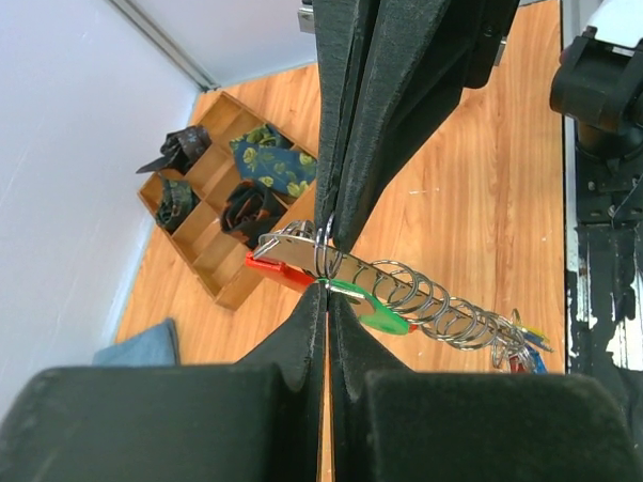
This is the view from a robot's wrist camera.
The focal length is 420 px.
Report the depth value at the spot at pixel x=443, y=224. Round it.
Answer: ~21 inches
Depth reading at the spot at pixel x=68, y=110? Round it.
Answer: ~28 inches
Guess how far the spot at pixel x=253, y=181 is from the lens. Round it.
Answer: ~24 inches
What depth would a depth sensor at the camera report for the spot at pixel x=621, y=241? Round it.
Answer: ~16 inches
